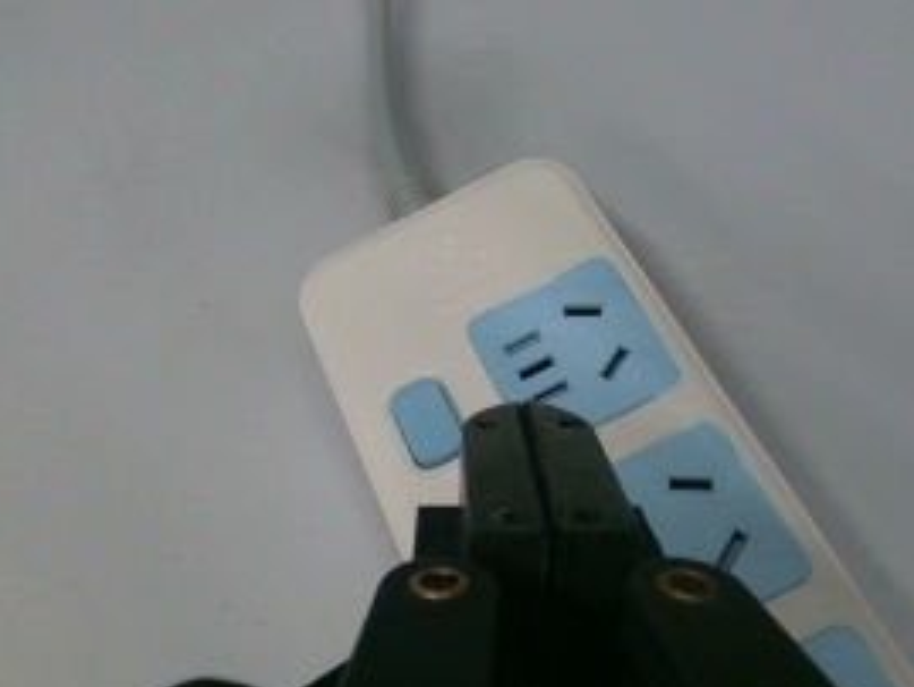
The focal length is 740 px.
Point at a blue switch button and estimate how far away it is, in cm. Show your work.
Position in the image: (423, 409)
Edge pixels: (409, 384), (447, 460)
Apparent size = √((447 - 409)² + (460 - 384)²) = 85 px
True size ≈ 1.8 cm
Depth = focal length · true size / apparent size = 740 · 1.8 / 85 = 15.7 cm
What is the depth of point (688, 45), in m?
0.206
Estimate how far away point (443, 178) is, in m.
0.208
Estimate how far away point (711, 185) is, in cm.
19.0
